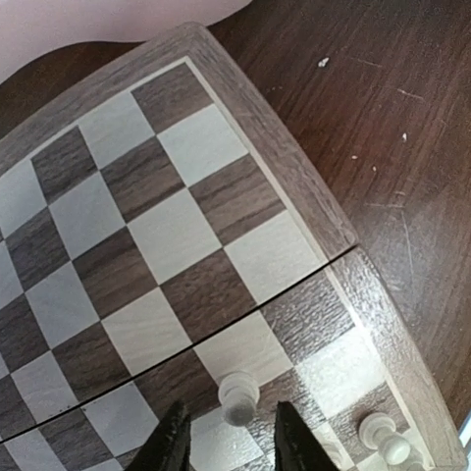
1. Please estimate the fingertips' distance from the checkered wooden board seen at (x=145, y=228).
0.082 m
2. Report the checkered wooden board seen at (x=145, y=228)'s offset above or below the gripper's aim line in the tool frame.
up 0.037 m
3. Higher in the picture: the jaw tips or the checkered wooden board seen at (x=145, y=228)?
the checkered wooden board seen at (x=145, y=228)
